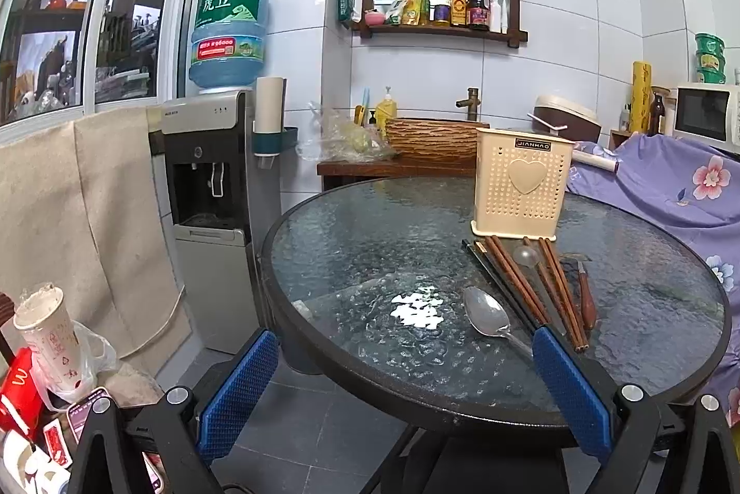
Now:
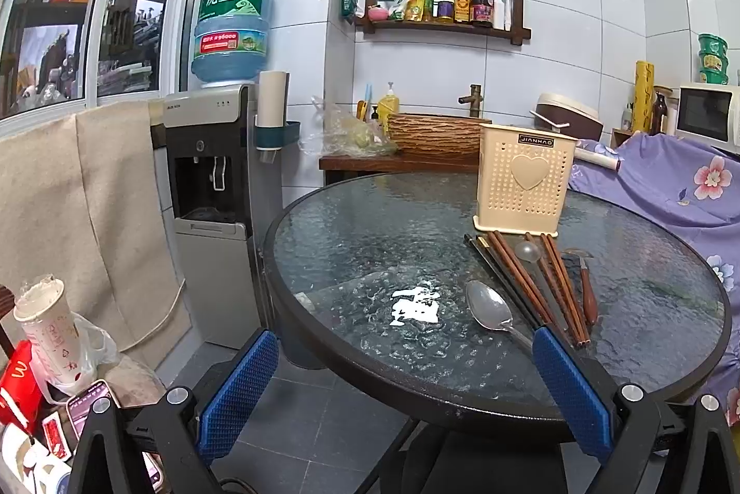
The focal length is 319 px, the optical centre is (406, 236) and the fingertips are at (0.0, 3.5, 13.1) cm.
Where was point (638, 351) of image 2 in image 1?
[637, 355]
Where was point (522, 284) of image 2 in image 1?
[520, 290]
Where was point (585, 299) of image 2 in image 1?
[583, 303]
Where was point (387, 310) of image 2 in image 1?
[385, 317]
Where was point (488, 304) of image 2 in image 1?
[485, 310]
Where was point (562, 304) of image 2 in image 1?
[560, 309]
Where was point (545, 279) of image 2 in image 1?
[543, 284]
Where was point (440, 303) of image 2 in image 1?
[438, 309]
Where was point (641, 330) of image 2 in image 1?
[640, 334]
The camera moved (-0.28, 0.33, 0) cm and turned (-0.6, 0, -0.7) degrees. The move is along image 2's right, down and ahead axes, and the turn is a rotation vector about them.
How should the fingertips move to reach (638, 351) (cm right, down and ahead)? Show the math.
Same point in image 1: (637, 355)
Lens distortion: too large to triangulate
Depth by eye ≈ 21.9 cm
Right of the camera ≈ 21.0 cm
Down from the camera ≈ 10.5 cm
From the fingertips = (right, down, depth) - fingertips = (21.0, 10.5, 21.9) - (0.0, 3.5, 13.1) = (21.0, 7.0, 8.8) cm
Between the fingers? no
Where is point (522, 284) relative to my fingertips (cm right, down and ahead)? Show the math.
Same point in image 1: (520, 290)
Lens distortion: small
With the camera's turn undone = (520, 290) rotated by (0.6, 0, 0.7) degrees = (519, 288)
Shift in y = 288 - 284 = 4 px, too small to triangulate
Depth by eye ≈ 32.1 cm
Right of the camera ≈ 12.4 cm
Down from the camera ≈ 5.1 cm
From the fingertips = (right, down, depth) - fingertips = (12.4, 5.1, 32.1) - (0.0, 3.5, 13.1) = (12.4, 1.6, 19.0) cm
Between the fingers? no
